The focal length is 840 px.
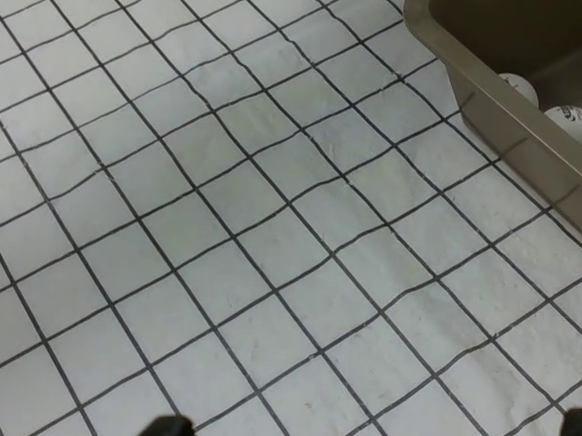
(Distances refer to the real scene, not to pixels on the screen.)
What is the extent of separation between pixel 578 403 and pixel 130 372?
0.233 meters

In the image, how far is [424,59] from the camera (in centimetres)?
58.2

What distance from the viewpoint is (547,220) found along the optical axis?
1.586 ft

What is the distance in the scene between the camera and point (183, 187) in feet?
1.748

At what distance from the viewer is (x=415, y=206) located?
0.501 m

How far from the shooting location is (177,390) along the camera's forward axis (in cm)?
44.4

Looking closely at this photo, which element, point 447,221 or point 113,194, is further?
point 113,194

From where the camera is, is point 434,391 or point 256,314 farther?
point 256,314

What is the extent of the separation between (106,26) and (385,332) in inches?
13.19

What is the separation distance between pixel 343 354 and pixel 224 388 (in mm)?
64

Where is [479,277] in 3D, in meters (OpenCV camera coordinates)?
(0.105, 0.033, 0.464)

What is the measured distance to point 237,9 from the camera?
2.097ft

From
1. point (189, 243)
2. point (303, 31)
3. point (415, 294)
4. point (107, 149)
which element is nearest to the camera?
point (415, 294)

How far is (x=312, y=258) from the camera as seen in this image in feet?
1.597

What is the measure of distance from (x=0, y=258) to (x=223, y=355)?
15.7 cm

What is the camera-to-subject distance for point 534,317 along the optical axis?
444 mm

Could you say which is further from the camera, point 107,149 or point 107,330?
point 107,149

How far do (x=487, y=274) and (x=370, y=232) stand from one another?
7.3 cm

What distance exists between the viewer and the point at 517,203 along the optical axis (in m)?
0.494

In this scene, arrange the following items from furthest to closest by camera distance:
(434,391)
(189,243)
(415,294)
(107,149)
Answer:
1. (107,149)
2. (189,243)
3. (415,294)
4. (434,391)

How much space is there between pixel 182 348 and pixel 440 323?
140 millimetres

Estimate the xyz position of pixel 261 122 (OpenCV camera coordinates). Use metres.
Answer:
(-0.019, -0.063, 0.561)

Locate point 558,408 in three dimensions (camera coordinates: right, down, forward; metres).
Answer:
(0.133, 0.095, 0.410)
